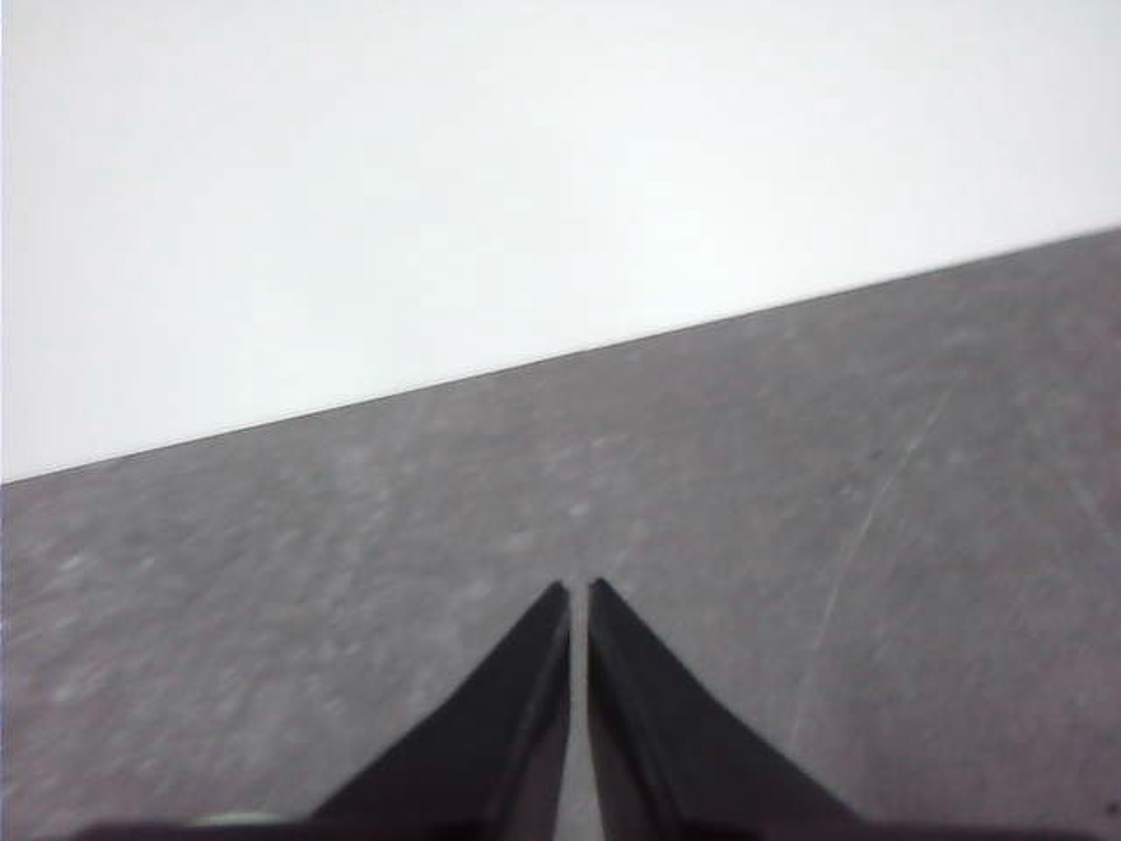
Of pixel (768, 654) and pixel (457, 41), pixel (768, 654) is lower.
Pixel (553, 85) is 9.3 in above the work surface.
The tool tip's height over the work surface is 7.8 in.
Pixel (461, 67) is 10.5 in above the work surface.
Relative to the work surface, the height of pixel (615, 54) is 9.7 in.
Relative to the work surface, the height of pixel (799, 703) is 0.0 in.
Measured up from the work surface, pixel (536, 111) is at 8.7 in.
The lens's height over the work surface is 10.9 in.
